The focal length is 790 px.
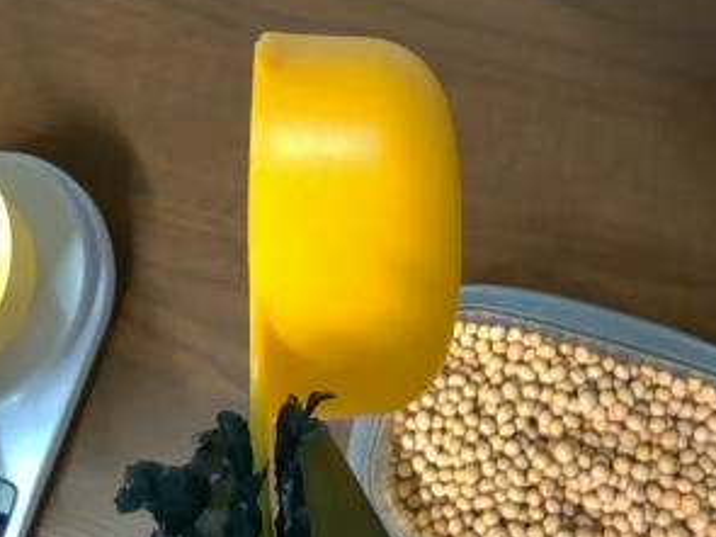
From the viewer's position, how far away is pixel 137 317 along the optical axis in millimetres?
417

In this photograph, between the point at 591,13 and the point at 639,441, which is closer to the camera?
the point at 639,441

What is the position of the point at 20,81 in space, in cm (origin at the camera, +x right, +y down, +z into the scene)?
(-20.9, -11.6, 45.7)

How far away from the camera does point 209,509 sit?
73 mm

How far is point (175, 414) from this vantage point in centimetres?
40.4

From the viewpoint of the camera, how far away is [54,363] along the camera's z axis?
1.270ft

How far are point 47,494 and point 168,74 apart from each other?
242 millimetres

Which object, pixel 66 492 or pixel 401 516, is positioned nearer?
pixel 401 516

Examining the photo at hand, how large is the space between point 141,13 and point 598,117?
266mm

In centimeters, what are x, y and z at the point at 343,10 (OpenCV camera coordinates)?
(-0.9, -14.7, 44.2)

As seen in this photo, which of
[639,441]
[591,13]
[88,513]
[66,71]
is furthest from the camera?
[66,71]

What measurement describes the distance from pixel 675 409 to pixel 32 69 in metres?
0.389

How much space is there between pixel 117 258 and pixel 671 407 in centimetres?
27.6

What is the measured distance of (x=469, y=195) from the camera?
0.412m

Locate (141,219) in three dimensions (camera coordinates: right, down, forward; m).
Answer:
(-0.121, -0.027, 0.429)

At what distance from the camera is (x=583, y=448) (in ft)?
1.076

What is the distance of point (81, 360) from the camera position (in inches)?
15.47

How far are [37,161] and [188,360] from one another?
13.9 cm

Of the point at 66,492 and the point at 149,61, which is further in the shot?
the point at 149,61

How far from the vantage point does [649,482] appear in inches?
12.72

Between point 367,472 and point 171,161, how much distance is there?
0.691 ft

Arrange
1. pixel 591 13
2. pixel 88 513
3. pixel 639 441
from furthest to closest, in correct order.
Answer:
pixel 591 13, pixel 88 513, pixel 639 441

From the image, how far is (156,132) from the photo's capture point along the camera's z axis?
439 mm
